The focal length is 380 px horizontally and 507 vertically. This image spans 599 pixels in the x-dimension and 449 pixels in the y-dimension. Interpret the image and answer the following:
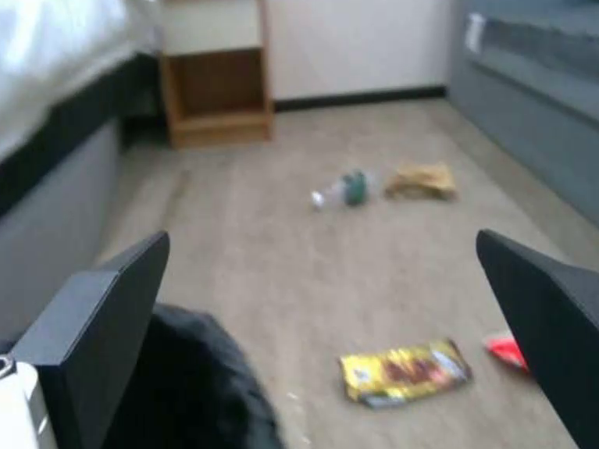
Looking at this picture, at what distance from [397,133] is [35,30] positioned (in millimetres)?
1187

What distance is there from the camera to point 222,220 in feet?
3.50

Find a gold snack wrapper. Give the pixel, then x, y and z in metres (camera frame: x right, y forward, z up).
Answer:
[404,372], at (0.167, 0.613, -0.178)

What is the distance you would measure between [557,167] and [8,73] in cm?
124.1

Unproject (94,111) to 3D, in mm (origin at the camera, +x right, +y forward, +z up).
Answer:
(-569, 1044, 235)

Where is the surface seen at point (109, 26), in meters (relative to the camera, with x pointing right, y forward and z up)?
(-0.513, 1.022, 0.400)

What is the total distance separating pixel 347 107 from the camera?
1826 millimetres

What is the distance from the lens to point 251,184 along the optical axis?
1.23m

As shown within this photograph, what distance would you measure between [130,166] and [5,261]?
2.622 ft

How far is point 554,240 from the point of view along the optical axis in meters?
0.89

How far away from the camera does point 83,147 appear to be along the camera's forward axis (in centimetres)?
97.1

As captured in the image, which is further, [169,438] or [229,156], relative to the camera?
[229,156]

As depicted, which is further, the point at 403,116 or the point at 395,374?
the point at 403,116

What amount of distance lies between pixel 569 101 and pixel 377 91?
954 millimetres

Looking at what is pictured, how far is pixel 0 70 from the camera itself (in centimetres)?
60.1

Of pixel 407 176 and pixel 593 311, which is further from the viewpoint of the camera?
pixel 407 176

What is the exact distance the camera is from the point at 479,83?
1.44m

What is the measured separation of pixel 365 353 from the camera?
66.7cm
